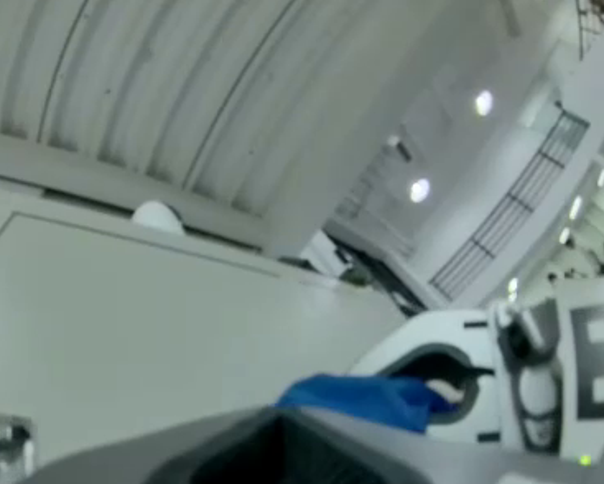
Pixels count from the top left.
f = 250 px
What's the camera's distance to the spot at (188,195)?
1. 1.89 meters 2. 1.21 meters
2

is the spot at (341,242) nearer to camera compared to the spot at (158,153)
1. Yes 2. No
2

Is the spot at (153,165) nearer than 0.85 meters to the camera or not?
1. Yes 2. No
2

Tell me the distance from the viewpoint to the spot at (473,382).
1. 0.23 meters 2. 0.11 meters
2

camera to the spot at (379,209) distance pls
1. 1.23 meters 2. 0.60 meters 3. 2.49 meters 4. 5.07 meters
4

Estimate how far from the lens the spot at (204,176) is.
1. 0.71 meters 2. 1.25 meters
2

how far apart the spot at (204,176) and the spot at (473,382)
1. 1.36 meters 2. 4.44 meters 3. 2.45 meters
1

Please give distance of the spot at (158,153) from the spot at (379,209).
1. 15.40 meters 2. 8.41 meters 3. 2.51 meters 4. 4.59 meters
4

